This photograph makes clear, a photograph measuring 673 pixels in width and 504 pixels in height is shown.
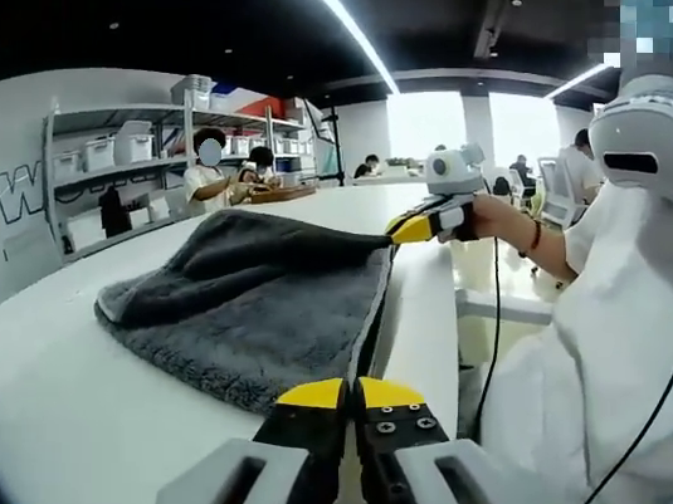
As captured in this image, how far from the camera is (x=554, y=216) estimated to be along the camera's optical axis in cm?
151.5

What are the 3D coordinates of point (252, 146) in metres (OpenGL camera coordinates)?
(-1.135, 1.415, -3.244)

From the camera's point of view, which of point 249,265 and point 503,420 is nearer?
point 503,420

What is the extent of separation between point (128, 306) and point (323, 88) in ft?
18.941

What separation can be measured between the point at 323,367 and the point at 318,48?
13.868 feet

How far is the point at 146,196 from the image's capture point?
2.178 m

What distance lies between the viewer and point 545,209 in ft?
5.466

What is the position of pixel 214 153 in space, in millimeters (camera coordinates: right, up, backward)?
(-879, 706, -1677)

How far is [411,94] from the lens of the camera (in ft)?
16.750

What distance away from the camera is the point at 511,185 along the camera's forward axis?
14.983 ft

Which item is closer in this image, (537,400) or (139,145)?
(537,400)

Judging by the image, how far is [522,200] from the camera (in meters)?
3.806

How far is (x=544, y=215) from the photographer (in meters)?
1.674

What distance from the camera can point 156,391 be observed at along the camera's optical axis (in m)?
0.135

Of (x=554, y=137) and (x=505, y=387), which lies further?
(x=554, y=137)

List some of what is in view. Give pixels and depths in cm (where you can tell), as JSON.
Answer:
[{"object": "long ceiling light strip", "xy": [350, 23]}, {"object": "metal shelving rack", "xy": [92, 180]}, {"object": "white bench", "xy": [54, 400]}, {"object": "grey towel", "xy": [255, 299], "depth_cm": 22.5}]

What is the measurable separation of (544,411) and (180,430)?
0.270 m

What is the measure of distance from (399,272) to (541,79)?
20.118 ft
